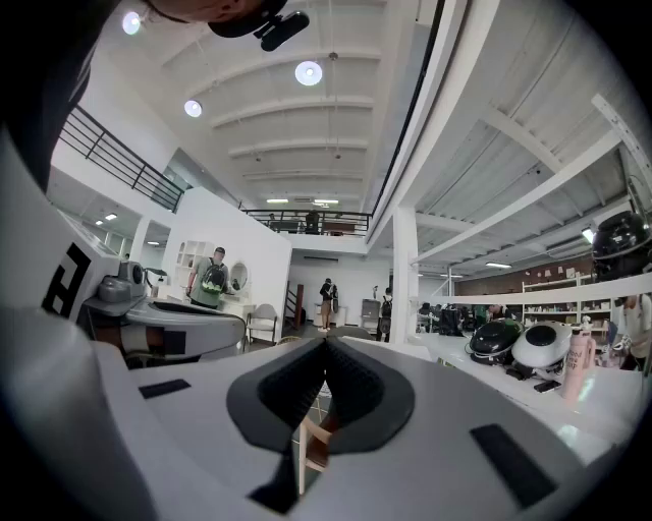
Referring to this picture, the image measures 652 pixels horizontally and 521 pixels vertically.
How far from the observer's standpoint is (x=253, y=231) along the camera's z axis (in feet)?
9.53

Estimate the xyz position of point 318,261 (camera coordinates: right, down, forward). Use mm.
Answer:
(-280, 15, 5112)

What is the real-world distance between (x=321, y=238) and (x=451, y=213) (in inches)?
122.68

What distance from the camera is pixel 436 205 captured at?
2.06 meters

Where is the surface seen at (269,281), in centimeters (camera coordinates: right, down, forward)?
(-107.0, 38.9, 276.0)

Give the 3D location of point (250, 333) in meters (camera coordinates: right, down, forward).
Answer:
(-1.367, 1.300, 2.432)

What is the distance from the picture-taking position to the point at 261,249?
285.4cm

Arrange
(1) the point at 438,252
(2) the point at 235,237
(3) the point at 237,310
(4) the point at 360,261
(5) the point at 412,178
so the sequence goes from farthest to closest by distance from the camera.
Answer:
(4) the point at 360,261 > (2) the point at 235,237 > (3) the point at 237,310 > (5) the point at 412,178 > (1) the point at 438,252

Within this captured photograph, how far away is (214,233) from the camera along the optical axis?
289.9 cm

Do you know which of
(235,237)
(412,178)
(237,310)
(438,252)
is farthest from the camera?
(235,237)

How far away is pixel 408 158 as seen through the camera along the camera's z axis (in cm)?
138.4

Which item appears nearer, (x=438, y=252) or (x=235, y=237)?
(x=438, y=252)

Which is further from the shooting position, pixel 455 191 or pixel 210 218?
pixel 210 218

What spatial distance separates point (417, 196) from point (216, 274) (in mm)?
2907

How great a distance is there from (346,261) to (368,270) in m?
0.78

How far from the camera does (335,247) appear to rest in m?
4.18

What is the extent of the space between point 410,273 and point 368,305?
3568 mm

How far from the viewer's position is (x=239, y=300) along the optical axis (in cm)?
254.6

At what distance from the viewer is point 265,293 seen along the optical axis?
8.936 feet

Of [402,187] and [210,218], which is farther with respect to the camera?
[210,218]

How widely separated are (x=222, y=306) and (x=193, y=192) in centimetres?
317.4

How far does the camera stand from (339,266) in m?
5.07

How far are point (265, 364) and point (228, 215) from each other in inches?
147.03
